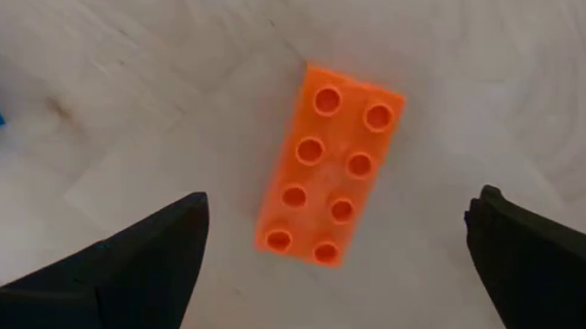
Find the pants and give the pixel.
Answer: I don't see the pants anywhere in the frame.
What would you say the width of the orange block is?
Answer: Somewhere near 1.2in.
